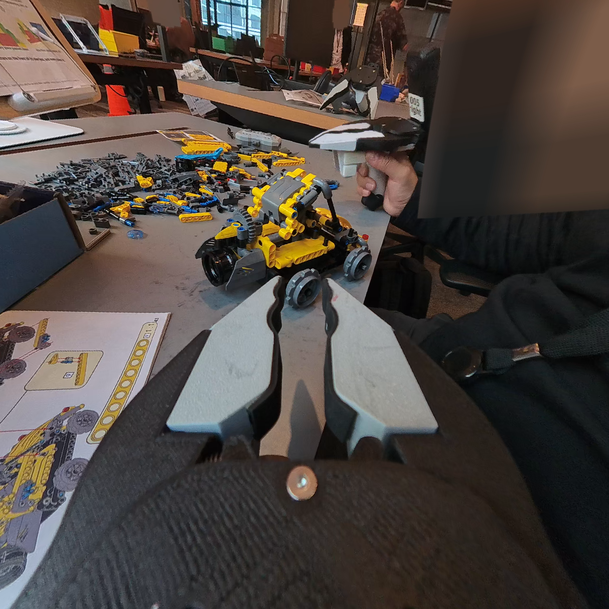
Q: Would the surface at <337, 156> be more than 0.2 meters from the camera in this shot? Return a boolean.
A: true
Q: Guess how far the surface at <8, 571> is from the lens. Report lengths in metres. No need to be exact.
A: 0.10 meters
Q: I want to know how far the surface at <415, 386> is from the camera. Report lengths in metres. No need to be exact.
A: 0.07 meters
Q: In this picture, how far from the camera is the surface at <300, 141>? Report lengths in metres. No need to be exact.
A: 0.83 meters
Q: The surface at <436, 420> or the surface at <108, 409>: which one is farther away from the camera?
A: the surface at <108, 409>
